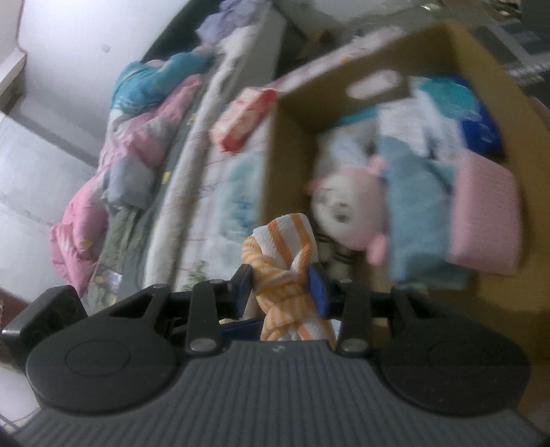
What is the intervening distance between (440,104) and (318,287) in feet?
0.898

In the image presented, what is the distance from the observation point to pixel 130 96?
3.729 feet

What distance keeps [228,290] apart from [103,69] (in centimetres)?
344.4

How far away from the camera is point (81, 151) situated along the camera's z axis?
9.525 ft

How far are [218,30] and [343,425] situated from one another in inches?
77.81

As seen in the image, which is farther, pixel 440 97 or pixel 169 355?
pixel 440 97

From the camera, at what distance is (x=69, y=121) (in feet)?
9.327

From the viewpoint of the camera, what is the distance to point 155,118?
100.6 cm

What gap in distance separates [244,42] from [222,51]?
0.212 m

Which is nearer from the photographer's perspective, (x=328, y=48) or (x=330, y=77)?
(x=330, y=77)

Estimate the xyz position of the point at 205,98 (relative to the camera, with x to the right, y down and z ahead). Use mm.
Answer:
(-298, -448, 897)

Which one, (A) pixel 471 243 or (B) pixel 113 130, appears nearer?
(A) pixel 471 243

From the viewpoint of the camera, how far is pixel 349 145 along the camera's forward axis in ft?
1.080

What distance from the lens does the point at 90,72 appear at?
2.179 m

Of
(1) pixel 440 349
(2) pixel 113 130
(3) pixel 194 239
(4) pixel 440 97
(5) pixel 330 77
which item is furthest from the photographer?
(2) pixel 113 130

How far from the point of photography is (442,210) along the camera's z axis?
0.690ft

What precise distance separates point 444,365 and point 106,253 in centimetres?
107.9

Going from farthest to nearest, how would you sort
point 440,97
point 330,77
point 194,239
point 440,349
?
1. point 194,239
2. point 330,77
3. point 440,97
4. point 440,349

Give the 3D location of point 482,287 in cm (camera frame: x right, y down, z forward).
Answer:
(20.0, 7.3, 19.0)

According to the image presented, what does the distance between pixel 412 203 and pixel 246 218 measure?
0.185m

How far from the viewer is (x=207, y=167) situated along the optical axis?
26.62 inches

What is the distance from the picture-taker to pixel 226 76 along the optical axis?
35.19 inches

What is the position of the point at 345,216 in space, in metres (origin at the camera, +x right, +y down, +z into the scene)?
(0.067, 0.003, 0.267)
